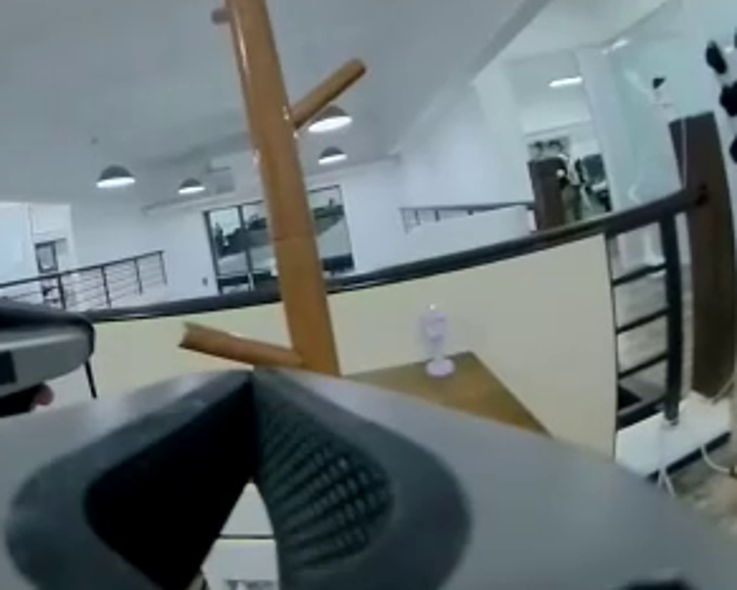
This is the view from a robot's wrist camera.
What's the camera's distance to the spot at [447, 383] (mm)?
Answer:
1094 millimetres
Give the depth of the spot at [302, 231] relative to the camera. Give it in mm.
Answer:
265 millimetres
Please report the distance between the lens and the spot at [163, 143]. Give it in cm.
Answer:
506.8 centimetres
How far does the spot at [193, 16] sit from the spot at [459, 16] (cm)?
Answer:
261.7 centimetres
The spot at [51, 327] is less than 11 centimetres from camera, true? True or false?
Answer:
false
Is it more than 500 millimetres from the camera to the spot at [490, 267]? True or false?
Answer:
true
